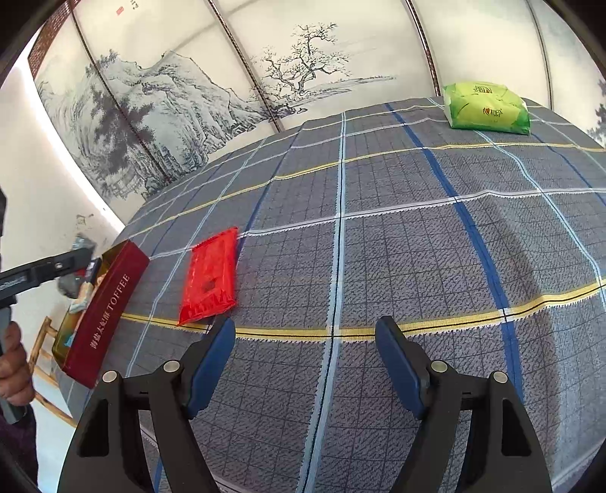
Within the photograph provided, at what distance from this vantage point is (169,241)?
0.330 meters

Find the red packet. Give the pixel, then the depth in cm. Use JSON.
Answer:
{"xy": [210, 277], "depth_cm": 19.4}

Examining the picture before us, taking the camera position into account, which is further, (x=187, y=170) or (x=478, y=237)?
(x=187, y=170)

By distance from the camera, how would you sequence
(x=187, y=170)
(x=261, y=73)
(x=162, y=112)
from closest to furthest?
(x=261, y=73) → (x=162, y=112) → (x=187, y=170)

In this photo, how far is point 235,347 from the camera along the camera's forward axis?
151 mm

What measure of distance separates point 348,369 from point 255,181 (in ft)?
0.999

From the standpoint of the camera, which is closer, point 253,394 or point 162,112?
point 253,394

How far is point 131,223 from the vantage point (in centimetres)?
61.5

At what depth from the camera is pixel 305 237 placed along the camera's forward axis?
20.2cm

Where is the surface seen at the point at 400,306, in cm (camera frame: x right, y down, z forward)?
(5.7, 2.9, 12.6)

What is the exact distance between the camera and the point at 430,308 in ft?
0.385

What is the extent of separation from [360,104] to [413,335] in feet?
2.095

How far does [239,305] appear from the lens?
17.7 cm

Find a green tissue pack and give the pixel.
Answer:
(485, 108)

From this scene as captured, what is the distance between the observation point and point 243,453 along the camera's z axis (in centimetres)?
9.5

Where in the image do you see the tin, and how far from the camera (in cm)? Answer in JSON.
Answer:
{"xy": [110, 303], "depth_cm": 23.5}

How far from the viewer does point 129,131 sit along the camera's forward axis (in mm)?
609

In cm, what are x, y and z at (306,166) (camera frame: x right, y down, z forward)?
(0.4, -12.6, 30.7)

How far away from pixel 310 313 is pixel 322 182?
0.543 feet

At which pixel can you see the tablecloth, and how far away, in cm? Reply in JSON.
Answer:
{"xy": [379, 228], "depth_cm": 17.5}

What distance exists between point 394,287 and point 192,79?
0.794 metres
